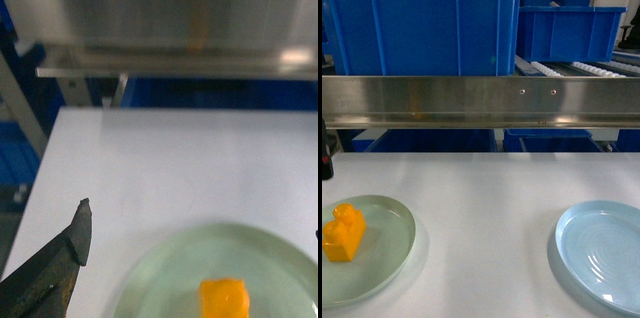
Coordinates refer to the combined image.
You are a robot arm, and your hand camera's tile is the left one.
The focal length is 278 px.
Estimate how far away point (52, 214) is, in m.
0.273
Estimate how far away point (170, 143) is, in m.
0.328
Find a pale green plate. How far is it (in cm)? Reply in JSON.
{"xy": [166, 288], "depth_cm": 22.9}
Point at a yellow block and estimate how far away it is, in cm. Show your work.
Location: (225, 303)
Edge pixels: (198, 303), (250, 303)
Size in the image = 250 − 198 = 52 px
Actual size ≈ 3.4 cm
Depth = focal length × actual size / size in the image = 278 × 3.4 / 52 = 18.2 cm
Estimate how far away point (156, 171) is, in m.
0.303
